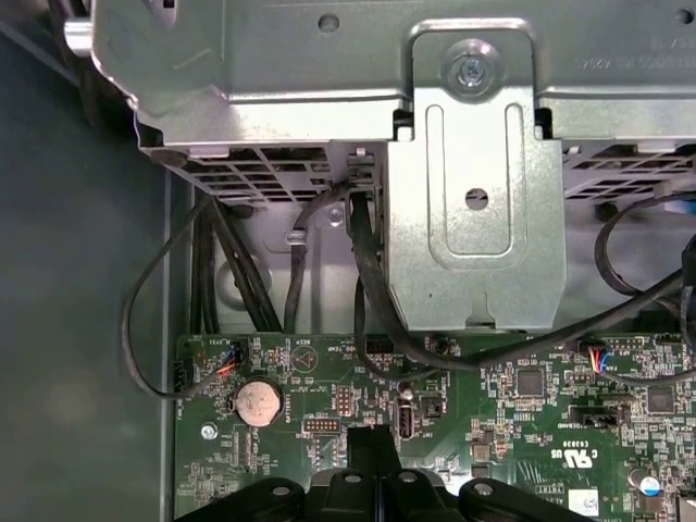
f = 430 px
Question: Camera-to-spot at (27,274) range?
Answer: 116 mm

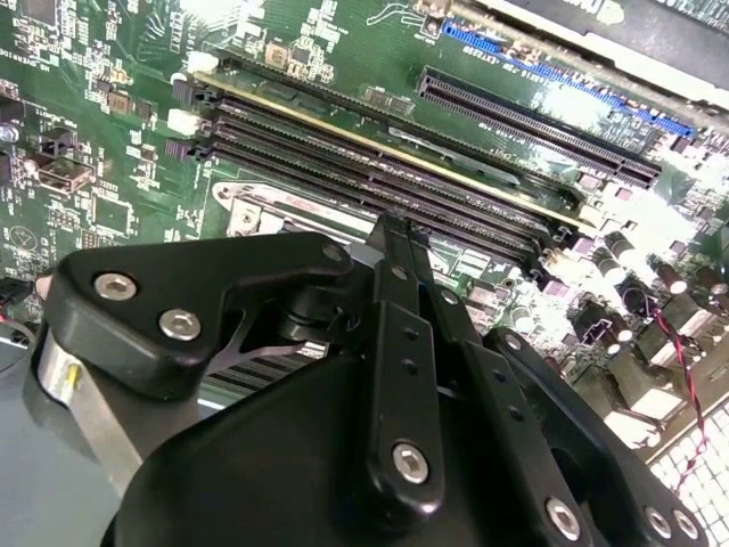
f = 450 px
Question: Camera-to-spot at (437,248) range?
Answer: 189 mm

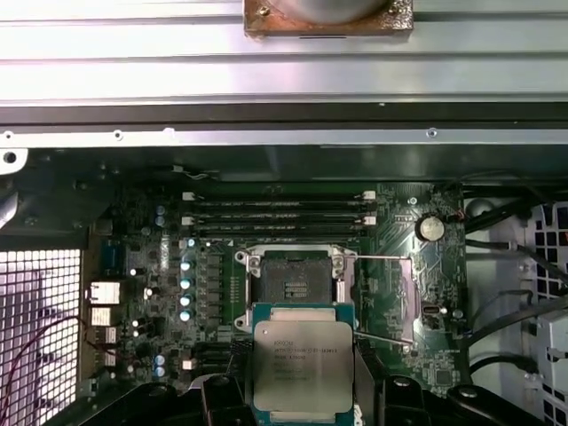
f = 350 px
Question: Camera-to-spot at (280,76) range?
Answer: 325 mm

